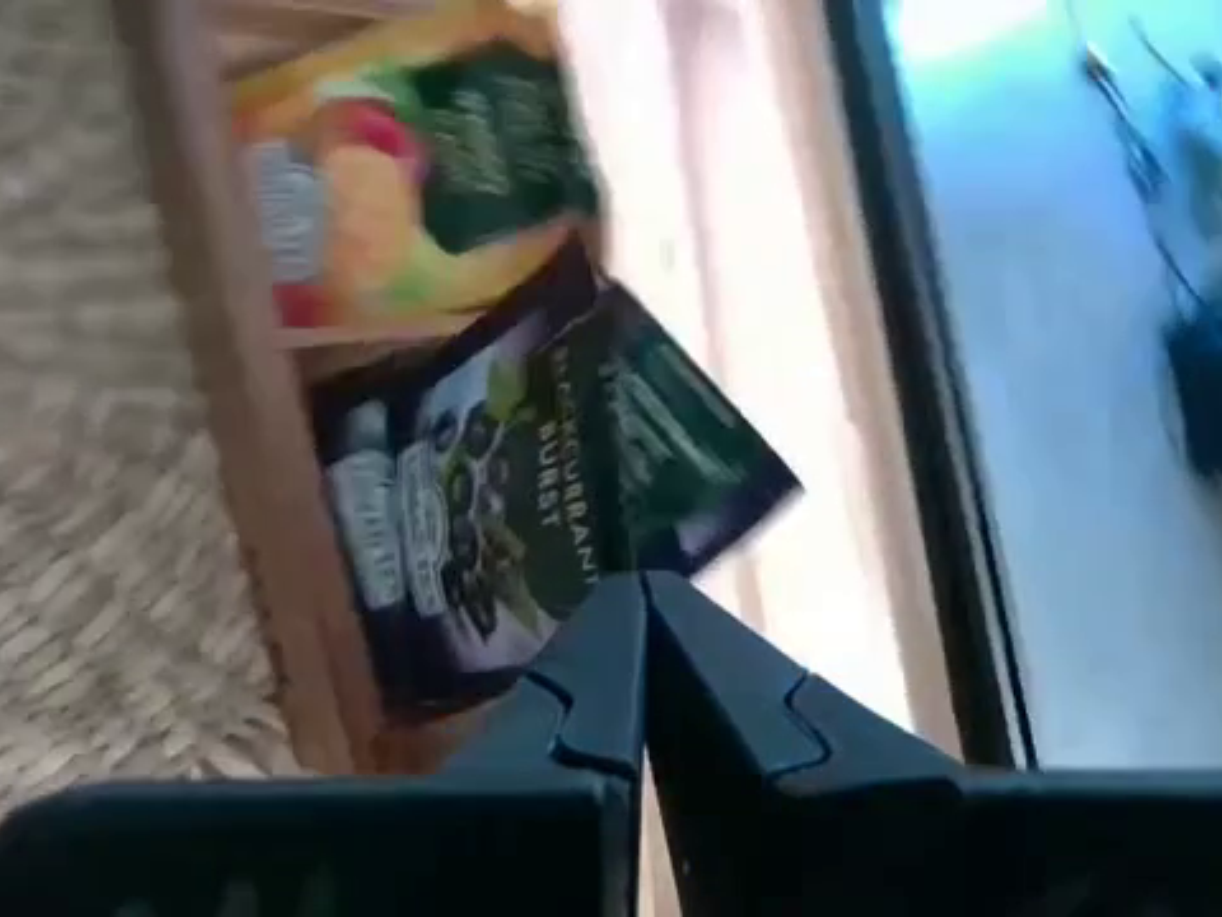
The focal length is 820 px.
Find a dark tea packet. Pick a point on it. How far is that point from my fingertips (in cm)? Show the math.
Where the fingertips would meet: at (647, 599), depth ≈ 10.9 cm
Dark tea packet: at (543, 457), depth ≈ 16.0 cm
Forward = object depth - fingertip depth = 16.0 - 10.9 = 5.1 cm
Right of the fingertips ≈ -1.5 cm
Down from the fingertips ≈ -1.9 cm
Straight-line distance = sqrt(forward^2 + right^2 + down^2) = sqrt(5.1^2 + (-1.5)^2 + (-1.9)^2) = 5.6 cm
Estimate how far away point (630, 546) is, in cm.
15.3
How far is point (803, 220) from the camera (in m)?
0.332
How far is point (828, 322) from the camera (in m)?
0.323
